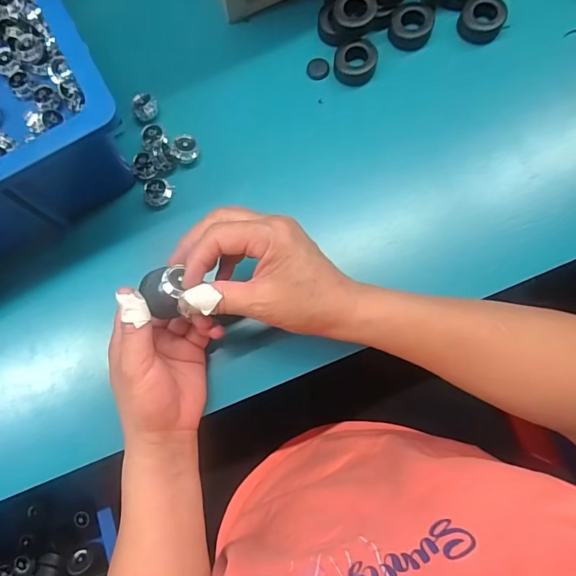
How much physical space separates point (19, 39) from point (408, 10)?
0.373 metres

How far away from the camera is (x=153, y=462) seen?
293 millimetres

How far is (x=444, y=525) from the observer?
0.230m

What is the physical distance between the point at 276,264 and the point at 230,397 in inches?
5.45

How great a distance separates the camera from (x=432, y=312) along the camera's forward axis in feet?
0.987

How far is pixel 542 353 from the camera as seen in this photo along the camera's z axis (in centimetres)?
29.0

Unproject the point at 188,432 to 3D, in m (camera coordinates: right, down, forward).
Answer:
(-0.079, 0.113, 0.317)

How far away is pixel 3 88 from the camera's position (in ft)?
1.396

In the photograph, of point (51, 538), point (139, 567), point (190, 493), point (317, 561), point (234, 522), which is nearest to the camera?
point (317, 561)

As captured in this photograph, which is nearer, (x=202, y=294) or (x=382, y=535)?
(x=382, y=535)

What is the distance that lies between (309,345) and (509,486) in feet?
0.560

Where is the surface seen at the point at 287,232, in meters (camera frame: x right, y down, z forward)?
(-0.002, -0.035, 0.285)

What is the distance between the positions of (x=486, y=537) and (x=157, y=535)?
21.2cm

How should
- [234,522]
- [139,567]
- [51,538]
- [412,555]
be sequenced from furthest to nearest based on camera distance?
[51,538]
[234,522]
[139,567]
[412,555]

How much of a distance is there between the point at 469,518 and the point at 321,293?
0.501ft

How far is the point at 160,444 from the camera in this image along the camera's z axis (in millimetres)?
297

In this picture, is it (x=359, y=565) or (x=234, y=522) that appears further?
(x=234, y=522)

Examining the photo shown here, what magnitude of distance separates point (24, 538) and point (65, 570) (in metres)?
0.081

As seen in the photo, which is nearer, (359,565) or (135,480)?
(359,565)

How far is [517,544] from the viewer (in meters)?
0.209

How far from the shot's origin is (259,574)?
0.254 metres

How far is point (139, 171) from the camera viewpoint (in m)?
0.402

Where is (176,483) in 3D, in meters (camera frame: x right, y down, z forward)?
(-0.085, 0.148, 0.304)
